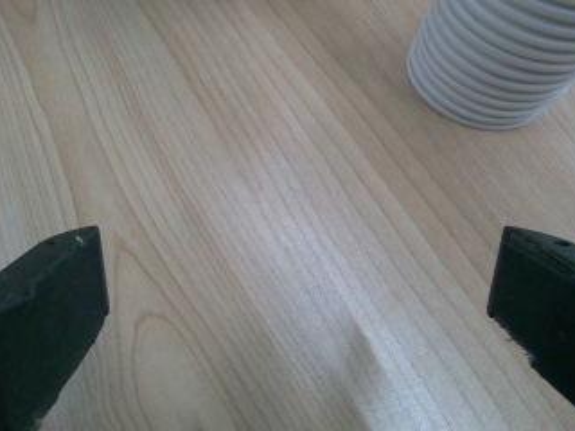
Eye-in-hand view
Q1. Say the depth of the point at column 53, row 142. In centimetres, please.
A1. 16.3

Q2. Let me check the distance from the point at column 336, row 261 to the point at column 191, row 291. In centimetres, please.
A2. 5.7

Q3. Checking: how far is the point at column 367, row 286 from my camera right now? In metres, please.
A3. 0.151

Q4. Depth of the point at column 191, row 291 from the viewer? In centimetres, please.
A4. 14.2

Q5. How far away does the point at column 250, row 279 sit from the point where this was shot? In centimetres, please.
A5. 14.7

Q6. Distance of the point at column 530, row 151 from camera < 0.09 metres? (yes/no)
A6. no

